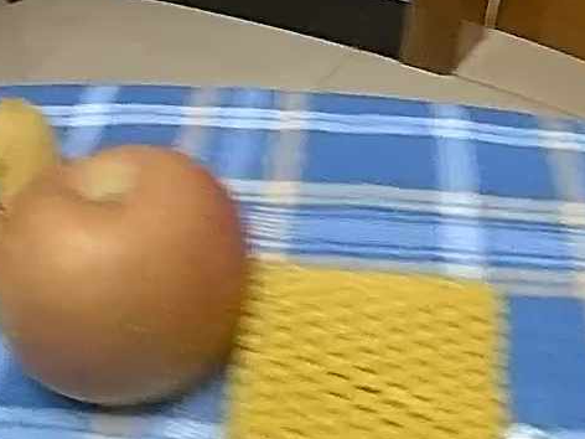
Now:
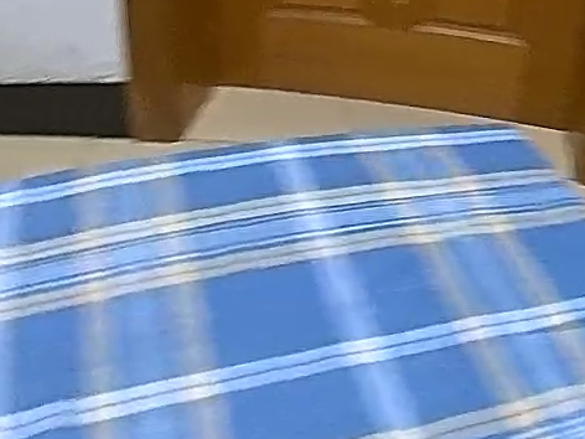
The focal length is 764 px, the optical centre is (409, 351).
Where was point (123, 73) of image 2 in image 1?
out of view
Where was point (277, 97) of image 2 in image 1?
[552, 56]
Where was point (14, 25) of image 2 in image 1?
out of view
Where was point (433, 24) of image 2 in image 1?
out of view
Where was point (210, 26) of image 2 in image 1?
out of view
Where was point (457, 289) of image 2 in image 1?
out of view
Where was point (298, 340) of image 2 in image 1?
out of view
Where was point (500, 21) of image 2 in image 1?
out of view
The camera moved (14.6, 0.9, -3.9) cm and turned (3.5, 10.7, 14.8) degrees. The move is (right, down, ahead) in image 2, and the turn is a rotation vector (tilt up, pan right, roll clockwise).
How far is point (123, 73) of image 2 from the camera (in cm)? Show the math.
Same point in image 1: out of view, so can't triangulate
Estimated depth ≈ 133.5 cm
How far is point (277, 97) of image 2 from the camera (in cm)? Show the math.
Same point in image 1: (552, 56)
Lens distortion: too large to triangulate
Estimated depth ≈ 158.1 cm
